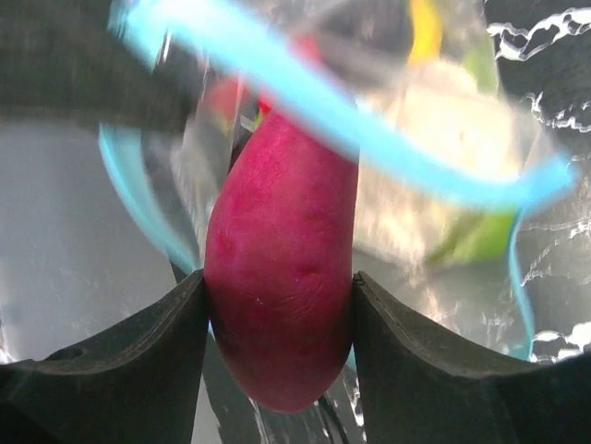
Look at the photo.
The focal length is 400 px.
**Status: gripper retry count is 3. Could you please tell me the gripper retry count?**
3 retries

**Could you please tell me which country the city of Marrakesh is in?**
Marrakesh is in Morocco.

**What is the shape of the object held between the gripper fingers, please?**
Oblong and rounded, like a teardrop

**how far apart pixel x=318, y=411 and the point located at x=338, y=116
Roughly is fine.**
311 mm

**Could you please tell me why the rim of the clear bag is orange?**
The rim of the clear bag is actually light blue, not orange.

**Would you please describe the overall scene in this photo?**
A gripper with black fingers holds a magenta object by an open, see-through bag with a blue edge. Several colorful items are visible in the bag, including something pale and something green. Underneath are a gray surface and a black surface with white marbling.

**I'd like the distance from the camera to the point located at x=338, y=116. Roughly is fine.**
99 mm

